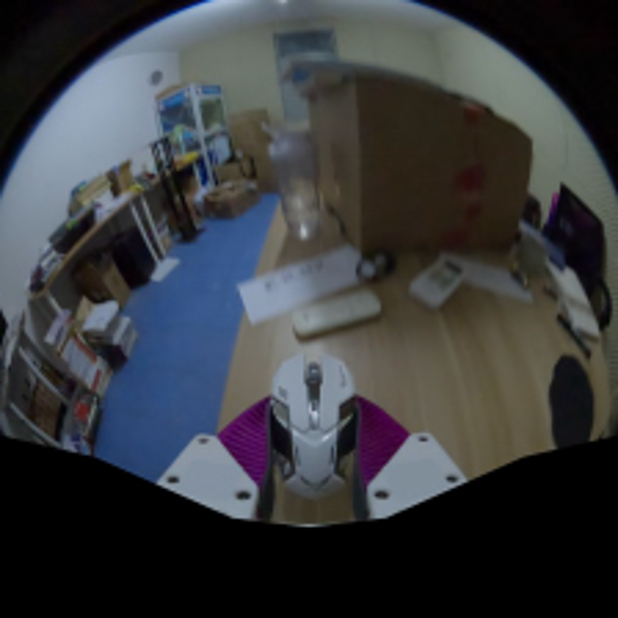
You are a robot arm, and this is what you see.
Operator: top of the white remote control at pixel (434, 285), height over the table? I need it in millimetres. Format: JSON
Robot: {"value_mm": 18}
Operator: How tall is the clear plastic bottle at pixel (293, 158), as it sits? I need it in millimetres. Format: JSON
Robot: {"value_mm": 212}
